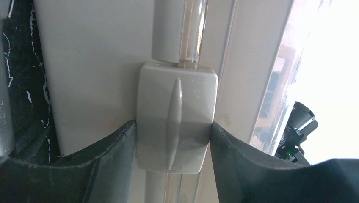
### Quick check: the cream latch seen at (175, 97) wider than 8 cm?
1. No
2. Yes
1

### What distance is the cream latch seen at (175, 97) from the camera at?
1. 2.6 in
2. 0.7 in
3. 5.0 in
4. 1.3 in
3

